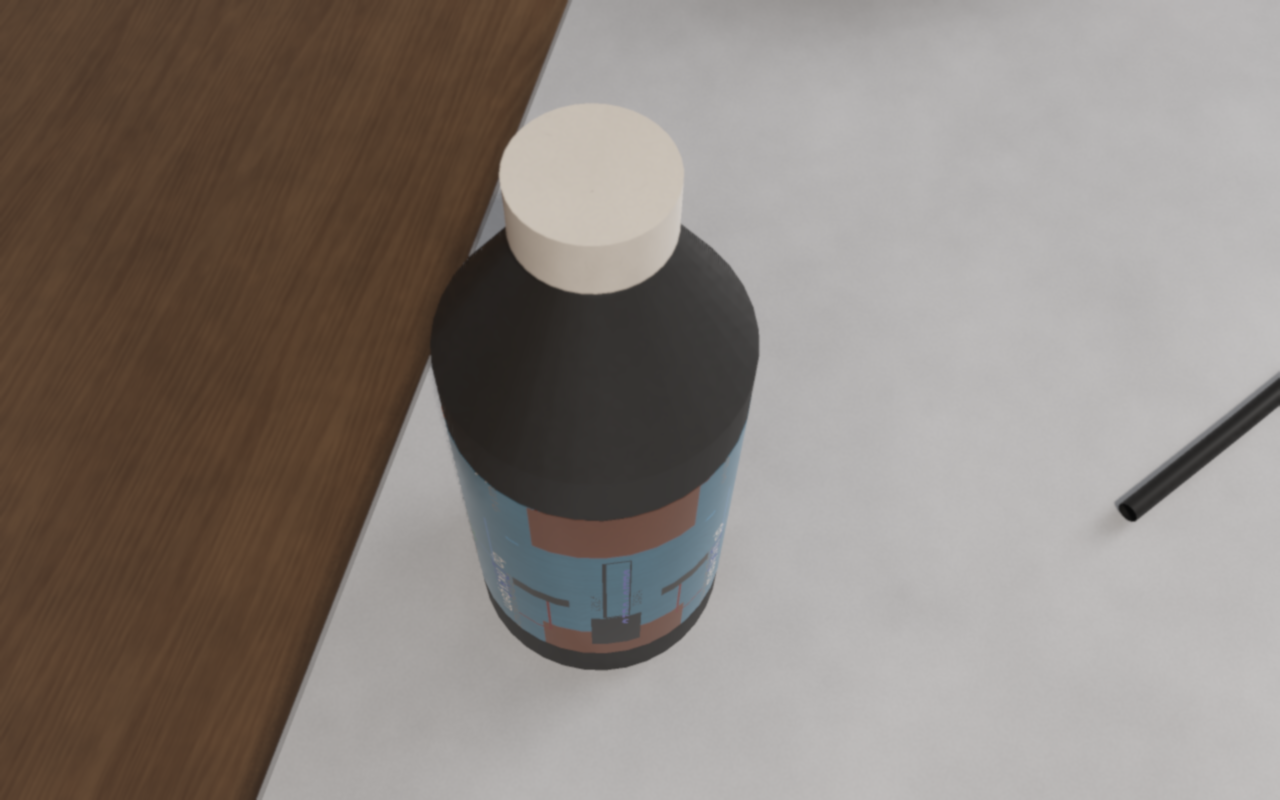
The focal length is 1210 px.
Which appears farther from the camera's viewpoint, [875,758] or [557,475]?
[875,758]

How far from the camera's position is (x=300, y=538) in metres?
0.992

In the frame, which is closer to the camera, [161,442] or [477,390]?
[477,390]

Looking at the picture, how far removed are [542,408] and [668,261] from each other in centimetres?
3.5

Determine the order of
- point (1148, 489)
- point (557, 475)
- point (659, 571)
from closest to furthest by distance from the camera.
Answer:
point (557, 475) → point (659, 571) → point (1148, 489)

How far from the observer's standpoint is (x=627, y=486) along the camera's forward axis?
226mm

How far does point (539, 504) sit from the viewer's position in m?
0.235

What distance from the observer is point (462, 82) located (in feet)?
4.091

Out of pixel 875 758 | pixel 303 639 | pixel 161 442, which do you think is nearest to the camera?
pixel 875 758

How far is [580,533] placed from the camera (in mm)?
243

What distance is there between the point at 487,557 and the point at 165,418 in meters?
0.845

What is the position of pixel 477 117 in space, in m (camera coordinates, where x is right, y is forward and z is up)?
(-0.164, 1.224, 0.285)

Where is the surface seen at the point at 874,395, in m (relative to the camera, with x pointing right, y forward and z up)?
(0.071, 0.365, 0.001)

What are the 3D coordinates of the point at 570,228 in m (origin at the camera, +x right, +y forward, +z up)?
(-0.011, 0.191, 0.027)

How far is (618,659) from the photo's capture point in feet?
1.033

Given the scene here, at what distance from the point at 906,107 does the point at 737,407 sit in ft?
0.757

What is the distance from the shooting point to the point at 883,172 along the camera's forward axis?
0.409m

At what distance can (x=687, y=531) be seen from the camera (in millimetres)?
259

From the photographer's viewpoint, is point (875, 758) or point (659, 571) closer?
point (659, 571)

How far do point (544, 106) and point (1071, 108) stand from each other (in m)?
0.184

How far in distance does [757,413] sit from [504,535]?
0.403ft

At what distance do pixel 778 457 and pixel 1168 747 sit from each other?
128 mm

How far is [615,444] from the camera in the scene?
0.220 m
